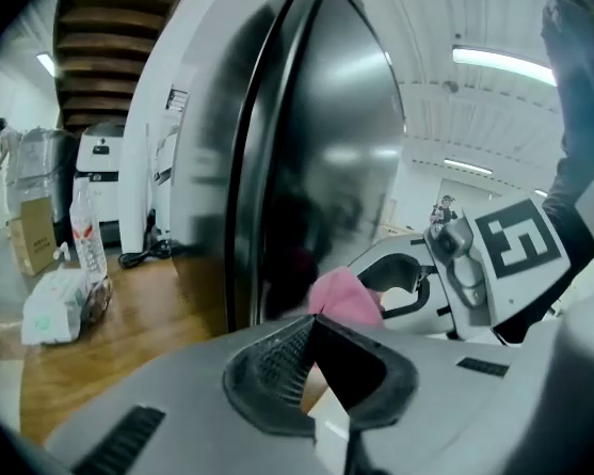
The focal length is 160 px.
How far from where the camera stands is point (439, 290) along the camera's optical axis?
102mm

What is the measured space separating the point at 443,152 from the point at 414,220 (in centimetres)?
238.3

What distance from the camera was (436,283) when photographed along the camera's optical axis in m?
0.106

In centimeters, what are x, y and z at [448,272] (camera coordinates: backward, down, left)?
(-10.1, 3.1, -12.7)

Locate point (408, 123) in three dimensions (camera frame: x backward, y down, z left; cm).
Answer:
(-248.2, -242.9, -230.6)

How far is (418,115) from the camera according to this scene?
6.913 ft

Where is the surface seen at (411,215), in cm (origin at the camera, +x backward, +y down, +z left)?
(-466.2, -76.6, -385.6)

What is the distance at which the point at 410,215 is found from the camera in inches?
184.46

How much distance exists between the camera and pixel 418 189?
4413 millimetres

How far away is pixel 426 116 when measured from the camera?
79.74 inches

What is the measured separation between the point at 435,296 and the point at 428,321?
0.023 m

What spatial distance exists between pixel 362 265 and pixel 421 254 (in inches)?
2.34

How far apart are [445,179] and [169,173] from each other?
6482 mm

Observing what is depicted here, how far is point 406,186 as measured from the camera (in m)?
4.669

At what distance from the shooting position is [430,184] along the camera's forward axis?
412.2 centimetres

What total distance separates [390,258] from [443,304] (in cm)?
6.5

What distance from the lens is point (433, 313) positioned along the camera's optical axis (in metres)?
0.097
